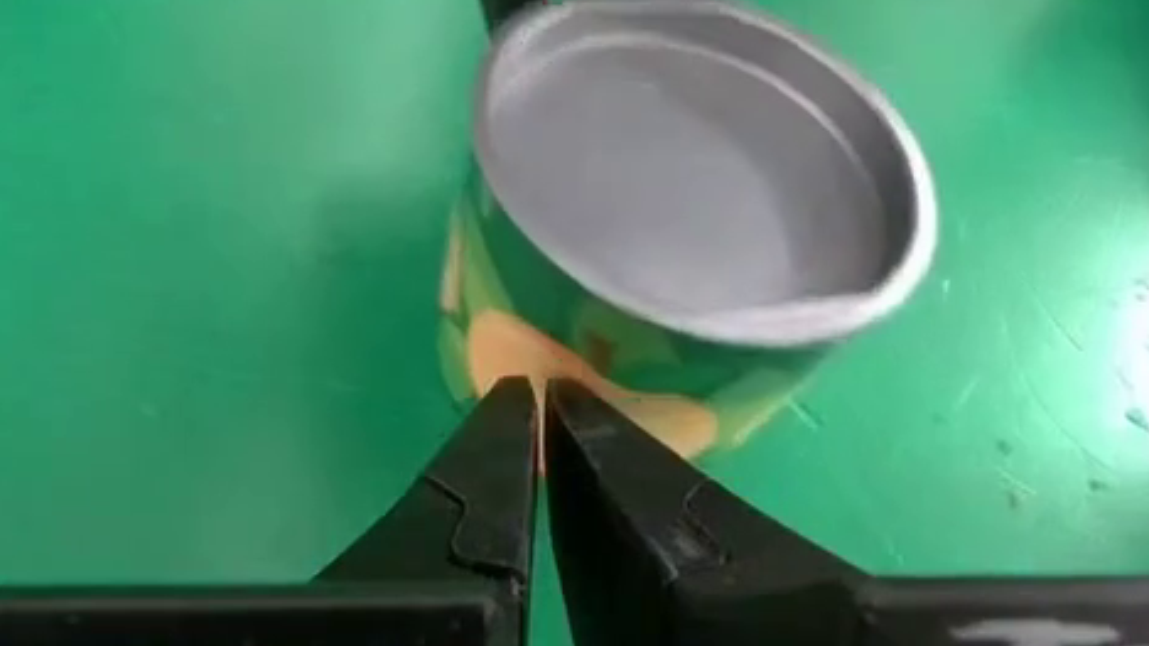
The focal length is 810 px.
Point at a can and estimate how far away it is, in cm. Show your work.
Pixel: (693, 217)
Edge pixels: (477, 169), (920, 280)
Apparent size = √((920 − 477)² + (280 − 169)²) = 457 px
Actual size ≈ 5.8 cm
Distance from the camera = focal length × actual size ÷ apparent size = 810 × 5.8 ÷ 457 = 10.3 cm
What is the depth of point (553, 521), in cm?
9.6
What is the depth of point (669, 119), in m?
0.118
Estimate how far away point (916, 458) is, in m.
0.147
